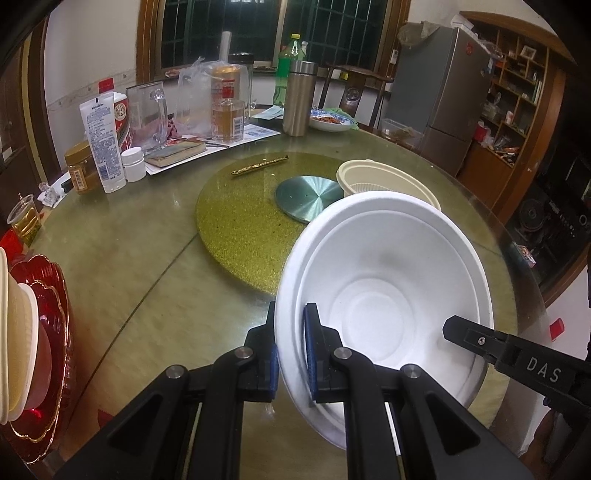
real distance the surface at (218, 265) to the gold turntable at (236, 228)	46 mm
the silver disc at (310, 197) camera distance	307 mm
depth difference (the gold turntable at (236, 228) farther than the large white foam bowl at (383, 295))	97 mm
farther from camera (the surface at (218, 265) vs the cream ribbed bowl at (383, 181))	the cream ribbed bowl at (383, 181)
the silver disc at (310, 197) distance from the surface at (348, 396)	273 mm
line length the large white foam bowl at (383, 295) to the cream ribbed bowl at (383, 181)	226 mm
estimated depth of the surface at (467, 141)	1258 mm
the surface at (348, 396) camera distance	61 mm
